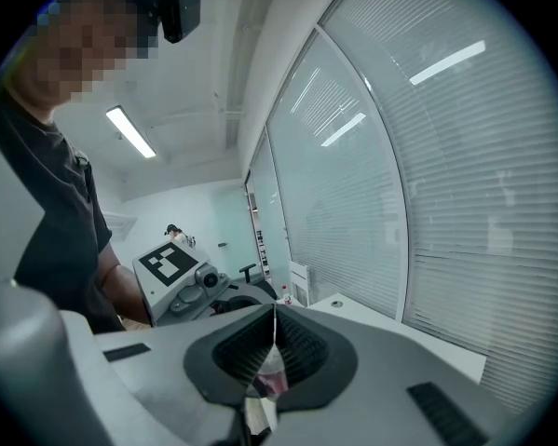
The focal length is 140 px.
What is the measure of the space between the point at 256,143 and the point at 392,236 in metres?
1.78

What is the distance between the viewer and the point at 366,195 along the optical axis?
53.8 cm

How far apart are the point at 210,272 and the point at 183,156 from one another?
372.5cm

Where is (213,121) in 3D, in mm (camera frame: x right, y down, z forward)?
(-1232, -1954, 2242)

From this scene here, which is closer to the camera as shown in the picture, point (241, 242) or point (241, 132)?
point (241, 132)

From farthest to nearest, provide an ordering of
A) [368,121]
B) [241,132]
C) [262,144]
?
[241,132]
[262,144]
[368,121]

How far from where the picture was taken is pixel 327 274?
0.87m

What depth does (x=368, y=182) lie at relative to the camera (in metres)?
0.52

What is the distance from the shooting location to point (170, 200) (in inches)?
103.49

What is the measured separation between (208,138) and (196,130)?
1.145 feet

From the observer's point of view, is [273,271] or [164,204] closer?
[273,271]

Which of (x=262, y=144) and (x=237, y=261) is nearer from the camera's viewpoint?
(x=262, y=144)

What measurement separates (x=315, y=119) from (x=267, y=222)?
1.36m

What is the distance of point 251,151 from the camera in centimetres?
200.5

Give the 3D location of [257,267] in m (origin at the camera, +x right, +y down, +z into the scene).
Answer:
(-0.487, 1.015, 3.081)

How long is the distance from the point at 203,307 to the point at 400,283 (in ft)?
2.12

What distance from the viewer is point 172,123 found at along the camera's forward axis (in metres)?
1.89

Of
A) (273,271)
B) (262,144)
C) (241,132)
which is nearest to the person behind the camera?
(262,144)

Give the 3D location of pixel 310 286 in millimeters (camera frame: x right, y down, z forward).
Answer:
(265, 525, 1091)

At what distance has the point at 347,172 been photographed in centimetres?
60.3

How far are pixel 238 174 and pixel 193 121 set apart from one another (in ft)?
4.71

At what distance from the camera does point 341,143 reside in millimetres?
595

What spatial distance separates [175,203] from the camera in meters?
2.66
